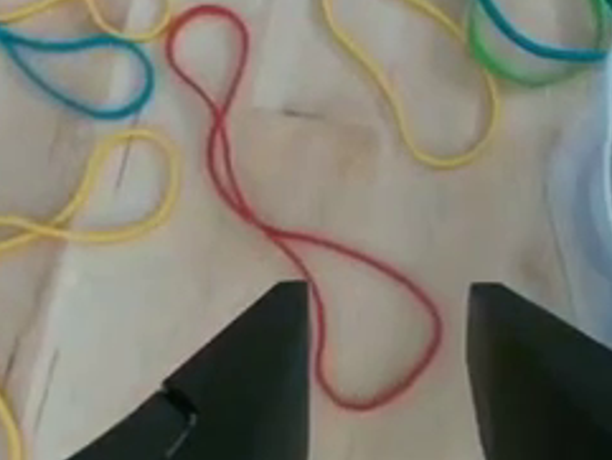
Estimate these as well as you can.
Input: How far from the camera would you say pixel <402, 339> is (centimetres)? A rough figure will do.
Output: 25
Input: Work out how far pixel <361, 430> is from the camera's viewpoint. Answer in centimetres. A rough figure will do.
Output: 25
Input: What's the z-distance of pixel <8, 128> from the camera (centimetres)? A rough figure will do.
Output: 26
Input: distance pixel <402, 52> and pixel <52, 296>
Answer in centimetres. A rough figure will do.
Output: 14
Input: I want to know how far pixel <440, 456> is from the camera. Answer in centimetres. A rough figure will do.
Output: 25
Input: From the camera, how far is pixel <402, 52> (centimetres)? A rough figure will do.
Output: 27
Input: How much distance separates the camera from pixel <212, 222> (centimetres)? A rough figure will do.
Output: 26
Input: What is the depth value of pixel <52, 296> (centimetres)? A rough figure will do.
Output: 26
